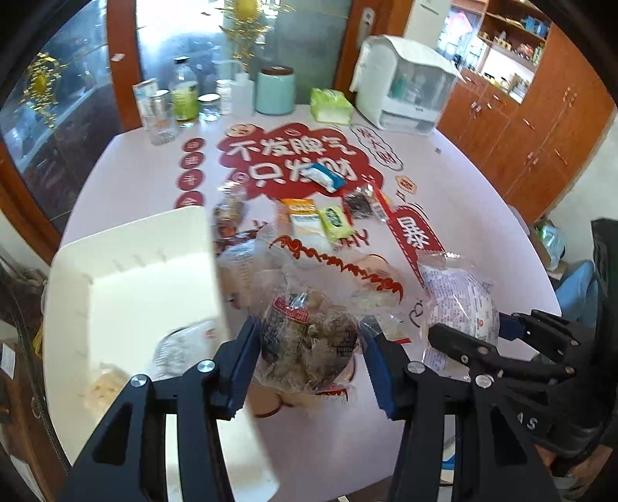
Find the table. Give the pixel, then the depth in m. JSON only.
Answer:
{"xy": [463, 208], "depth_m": 0.472}

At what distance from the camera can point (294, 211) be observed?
0.353 m

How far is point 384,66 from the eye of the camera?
441mm

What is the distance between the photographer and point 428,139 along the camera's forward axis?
25.55 inches

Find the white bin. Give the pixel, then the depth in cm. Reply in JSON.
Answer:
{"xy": [128, 278], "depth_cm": 27.4}

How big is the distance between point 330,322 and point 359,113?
75.9 cm

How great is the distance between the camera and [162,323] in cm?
25.5

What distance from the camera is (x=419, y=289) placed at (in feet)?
1.107

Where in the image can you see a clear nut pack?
(309, 343)

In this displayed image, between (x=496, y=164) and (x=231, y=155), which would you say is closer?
(x=231, y=155)

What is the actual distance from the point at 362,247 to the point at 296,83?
1.968 feet

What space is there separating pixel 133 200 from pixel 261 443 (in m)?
0.449

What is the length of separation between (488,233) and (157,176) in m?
0.748

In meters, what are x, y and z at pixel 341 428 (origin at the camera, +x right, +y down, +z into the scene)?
(0.039, 0.193, 0.225)

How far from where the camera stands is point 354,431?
224mm

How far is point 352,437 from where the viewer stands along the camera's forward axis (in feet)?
0.722

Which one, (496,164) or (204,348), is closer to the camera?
(204,348)

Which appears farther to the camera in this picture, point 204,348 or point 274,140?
point 274,140

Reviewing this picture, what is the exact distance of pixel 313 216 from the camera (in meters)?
0.356

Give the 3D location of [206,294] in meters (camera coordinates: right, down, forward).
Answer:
(-0.130, 0.042, 0.285)
